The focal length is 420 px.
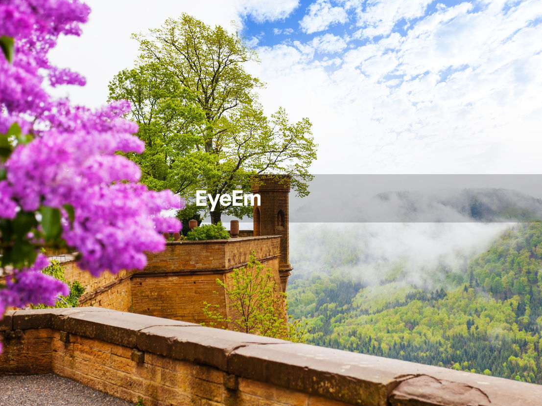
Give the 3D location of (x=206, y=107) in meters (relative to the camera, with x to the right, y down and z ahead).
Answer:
(-3.92, -5.80, 25.60)

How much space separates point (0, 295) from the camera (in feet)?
4.65

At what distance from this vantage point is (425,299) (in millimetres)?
77633

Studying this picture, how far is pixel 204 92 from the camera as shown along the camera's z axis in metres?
26.0

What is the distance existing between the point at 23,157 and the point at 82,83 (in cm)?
84

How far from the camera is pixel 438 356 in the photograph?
5408 centimetres

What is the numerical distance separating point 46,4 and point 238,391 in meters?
3.21

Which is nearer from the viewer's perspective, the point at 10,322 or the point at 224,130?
the point at 10,322

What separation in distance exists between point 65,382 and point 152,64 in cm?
1822

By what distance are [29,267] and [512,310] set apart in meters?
79.2

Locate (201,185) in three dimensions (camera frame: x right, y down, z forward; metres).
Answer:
(-3.35, -0.85, 20.53)

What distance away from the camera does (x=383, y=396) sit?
2.80 m

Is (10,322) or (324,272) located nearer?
(10,322)

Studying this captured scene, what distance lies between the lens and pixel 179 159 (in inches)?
729

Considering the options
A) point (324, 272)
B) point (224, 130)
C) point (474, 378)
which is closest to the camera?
point (474, 378)

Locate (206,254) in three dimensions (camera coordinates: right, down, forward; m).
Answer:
(-2.40, 1.91, 15.89)

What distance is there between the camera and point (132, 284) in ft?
50.4

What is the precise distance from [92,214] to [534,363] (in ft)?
218

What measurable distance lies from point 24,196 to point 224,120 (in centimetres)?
2353

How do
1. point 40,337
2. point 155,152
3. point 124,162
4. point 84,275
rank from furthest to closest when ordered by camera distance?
1. point 155,152
2. point 84,275
3. point 40,337
4. point 124,162

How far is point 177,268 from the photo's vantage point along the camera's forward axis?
1567 centimetres

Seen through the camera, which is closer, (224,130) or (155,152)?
(155,152)

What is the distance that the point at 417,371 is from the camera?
10.2 ft
